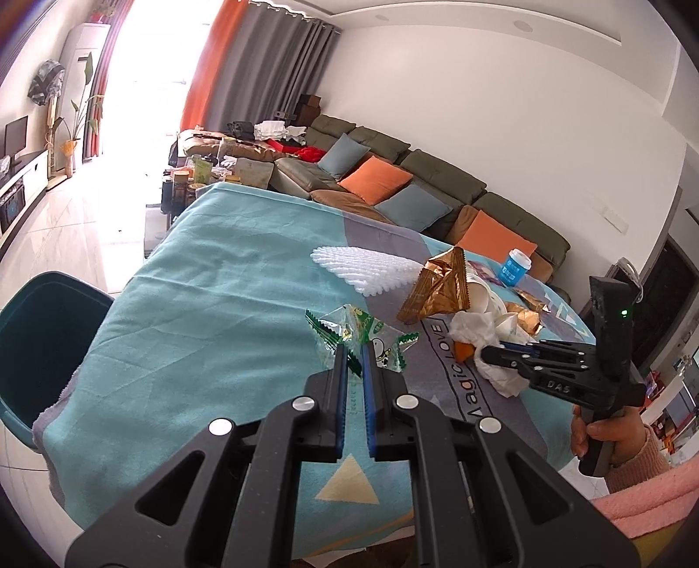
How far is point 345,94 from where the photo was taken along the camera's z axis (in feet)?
8.223

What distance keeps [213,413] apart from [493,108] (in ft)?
7.096

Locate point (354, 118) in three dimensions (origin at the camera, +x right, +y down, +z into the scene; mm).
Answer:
(32, -1700, 2439)

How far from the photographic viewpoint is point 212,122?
2481mm

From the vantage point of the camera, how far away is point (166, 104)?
2.077 metres

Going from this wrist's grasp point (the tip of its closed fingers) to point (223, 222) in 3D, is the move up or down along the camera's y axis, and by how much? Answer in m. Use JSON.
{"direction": "up", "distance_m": 0.099}

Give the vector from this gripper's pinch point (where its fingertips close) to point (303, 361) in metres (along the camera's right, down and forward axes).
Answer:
(-0.032, 0.019, 0.042)

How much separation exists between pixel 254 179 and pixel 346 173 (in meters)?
1.181

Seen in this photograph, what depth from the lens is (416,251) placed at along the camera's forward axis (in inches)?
16.13

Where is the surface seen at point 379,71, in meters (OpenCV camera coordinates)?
(0.286, -2.145, 2.129)

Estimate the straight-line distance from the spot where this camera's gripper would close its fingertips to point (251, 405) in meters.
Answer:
0.065

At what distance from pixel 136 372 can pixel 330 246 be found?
248 mm

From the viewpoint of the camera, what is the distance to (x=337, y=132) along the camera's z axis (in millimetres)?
2287

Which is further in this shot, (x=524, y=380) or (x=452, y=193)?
(x=452, y=193)

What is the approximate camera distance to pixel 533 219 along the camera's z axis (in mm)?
1290

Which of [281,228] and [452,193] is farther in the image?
[452,193]

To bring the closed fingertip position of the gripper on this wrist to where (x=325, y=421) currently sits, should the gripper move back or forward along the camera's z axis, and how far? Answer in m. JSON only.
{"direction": "back", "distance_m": 0.060}

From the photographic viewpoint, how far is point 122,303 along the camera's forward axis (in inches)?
5.64

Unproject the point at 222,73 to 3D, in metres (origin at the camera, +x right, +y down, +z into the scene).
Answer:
(-1.479, -2.371, 2.107)

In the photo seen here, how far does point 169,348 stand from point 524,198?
73.10 inches

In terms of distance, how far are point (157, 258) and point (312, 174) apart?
179.8cm

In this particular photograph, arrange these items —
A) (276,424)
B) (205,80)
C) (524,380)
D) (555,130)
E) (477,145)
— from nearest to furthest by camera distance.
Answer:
1. (276,424)
2. (524,380)
3. (555,130)
4. (477,145)
5. (205,80)

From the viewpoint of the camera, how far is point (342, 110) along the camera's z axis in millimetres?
2568

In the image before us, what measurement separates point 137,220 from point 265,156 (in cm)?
115.5

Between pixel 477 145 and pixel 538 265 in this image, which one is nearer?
pixel 538 265

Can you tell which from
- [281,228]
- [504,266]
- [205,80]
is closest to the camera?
[281,228]

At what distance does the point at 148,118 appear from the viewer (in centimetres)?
204.8
